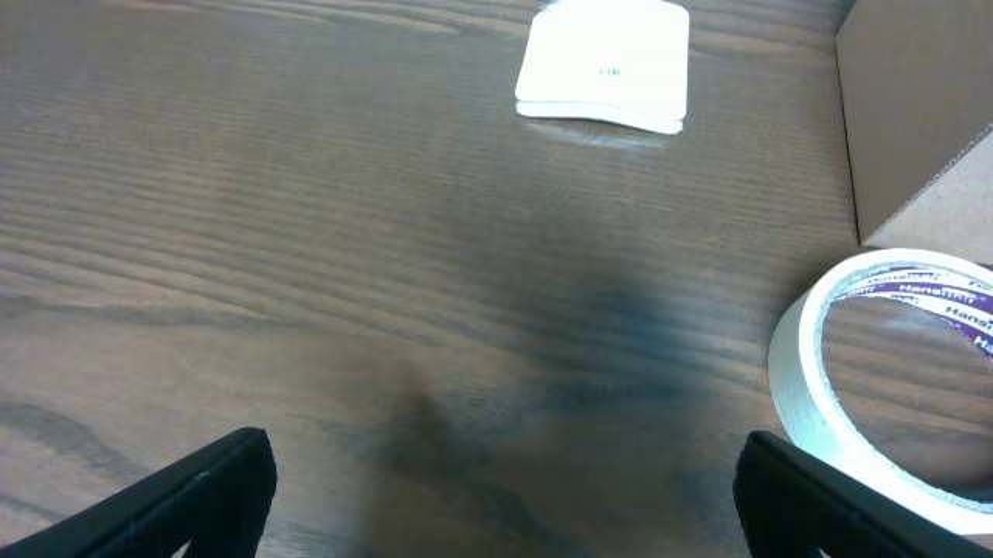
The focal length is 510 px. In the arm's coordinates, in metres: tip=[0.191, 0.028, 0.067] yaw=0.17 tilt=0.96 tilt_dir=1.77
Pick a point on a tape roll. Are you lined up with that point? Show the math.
Tape roll: at (928, 279)
Spot straight below the gripper: (504, 499)
Gap right in the picture: about 0.151 m
Gap up in the picture: about 0.070 m
Picture right, in the arm's axes = (cos(yaw), sin(yaw)) = (cos(0.17), sin(0.17)) = (0.986, 0.169)
Picture up, in the arm's axes = (-sin(yaw), cos(yaw)) = (-0.169, 0.986)
Move = gap right * picture right + gap up * picture up = 0.151 * (0.986, 0.169) + 0.070 * (-0.169, 0.986) = (0.137, 0.095) m
Goal = tip + move = (0.191, 0.028) + (0.137, 0.095) = (0.328, 0.123) m
Length of the move = sqrt(0.137^2 + 0.095^2) = 0.167 m
Lined up (within 0.02 m)? 0.167 >= 0.02, so no
